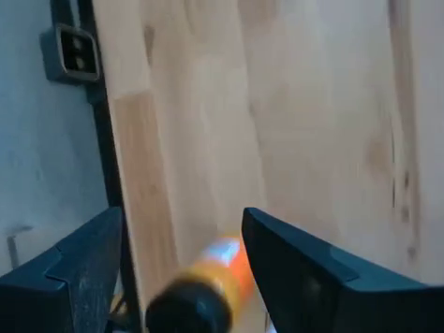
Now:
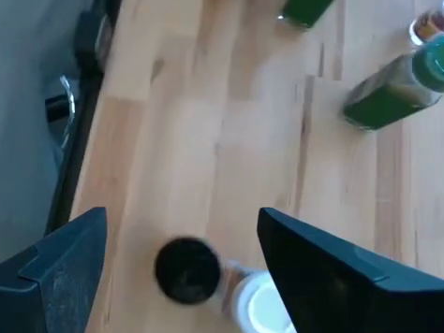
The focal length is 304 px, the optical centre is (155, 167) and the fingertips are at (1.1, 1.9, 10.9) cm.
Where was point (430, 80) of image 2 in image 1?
out of view
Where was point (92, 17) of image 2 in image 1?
[51, 37]
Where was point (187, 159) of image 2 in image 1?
[219, 137]
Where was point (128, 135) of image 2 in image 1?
[148, 134]
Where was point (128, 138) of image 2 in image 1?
[149, 138]
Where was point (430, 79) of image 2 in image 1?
out of view
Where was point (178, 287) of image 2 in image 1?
out of view
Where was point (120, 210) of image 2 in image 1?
[168, 220]
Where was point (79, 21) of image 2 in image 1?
[41, 48]
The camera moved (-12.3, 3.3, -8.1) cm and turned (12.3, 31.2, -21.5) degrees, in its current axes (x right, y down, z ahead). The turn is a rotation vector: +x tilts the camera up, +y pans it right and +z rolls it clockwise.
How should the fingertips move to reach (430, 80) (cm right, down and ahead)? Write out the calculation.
In image 1: out of view, so can't triangulate
Depth by eye ≈ 24.5 cm
Right of the camera ≈ 22.4 cm
Down from the camera ≈ -7.1 cm
From the fingertips = (right, down, depth) - fingertips = (22.4, -7.1, 24.5) - (1.1, 1.9, 10.9) = (21.3, -9.0, 13.6) cm
Would closing now pinch that exact spot? no
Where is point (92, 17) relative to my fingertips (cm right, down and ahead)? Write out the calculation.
In image 1: (51, 37)
Lens distortion: small
With the camera's turn undone = (51, 37) rotated by (-12.3, -31.2, 21.5) degrees = (-105, 5)
Disparity in x = -105 - 92 = -197 px
Pixels from centre = -105 - 155 = -260 px
Depth = (focal length * move right - pixels from centre * move ahead) / disparity = (304 * (-12.3) - (-260) * (-8.1)) / (-197) = (-3739.2 - 2106) / (-197) = -5845.2 / (-197) = 29.7 cm
Right of the camera ≈ -6.2 cm
Down from the camera ≈ -14.8 cm
From the fingertips = (right, down, depth) - fingertips = (-6.2, -14.8, 29.7) - (1.1, 1.9, 10.9) = (-7.3, -16.7, 18.8) cm
Would closing now pinch that exact spot? no
